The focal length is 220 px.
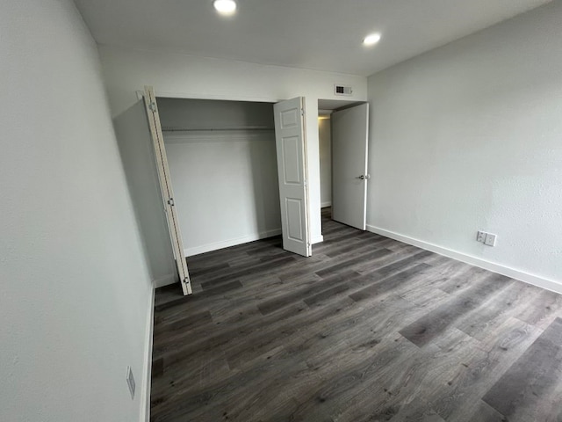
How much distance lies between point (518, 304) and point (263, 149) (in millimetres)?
3636

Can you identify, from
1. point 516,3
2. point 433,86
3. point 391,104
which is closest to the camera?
point 516,3

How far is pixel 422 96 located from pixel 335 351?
10.7 ft

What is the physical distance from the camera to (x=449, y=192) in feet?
9.52

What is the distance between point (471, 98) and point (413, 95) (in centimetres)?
72

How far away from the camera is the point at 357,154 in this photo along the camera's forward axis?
153 inches

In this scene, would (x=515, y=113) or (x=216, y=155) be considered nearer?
(x=515, y=113)

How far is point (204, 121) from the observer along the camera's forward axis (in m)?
3.33

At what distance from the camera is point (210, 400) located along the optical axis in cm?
145

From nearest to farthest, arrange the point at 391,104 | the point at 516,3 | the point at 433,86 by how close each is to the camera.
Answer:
the point at 516,3 → the point at 433,86 → the point at 391,104

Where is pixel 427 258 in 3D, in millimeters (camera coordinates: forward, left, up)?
(3049, -1989, -639)

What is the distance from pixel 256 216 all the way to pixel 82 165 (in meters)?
2.96

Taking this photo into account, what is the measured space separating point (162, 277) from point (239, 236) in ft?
4.59

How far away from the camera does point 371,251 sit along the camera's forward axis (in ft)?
10.9

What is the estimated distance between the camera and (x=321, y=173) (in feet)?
19.0

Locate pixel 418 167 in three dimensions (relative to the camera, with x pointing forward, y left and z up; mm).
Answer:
(3197, -1960, 620)

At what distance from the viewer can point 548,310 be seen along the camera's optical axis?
2010 millimetres

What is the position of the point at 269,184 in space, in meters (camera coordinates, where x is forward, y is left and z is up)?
(4.02, 0.21, 0.48)

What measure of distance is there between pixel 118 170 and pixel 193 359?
1763 millimetres

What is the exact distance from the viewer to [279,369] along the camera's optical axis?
1.63 metres

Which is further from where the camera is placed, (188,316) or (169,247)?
(169,247)

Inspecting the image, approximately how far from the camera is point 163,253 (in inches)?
109

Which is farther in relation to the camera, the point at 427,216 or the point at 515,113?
the point at 427,216
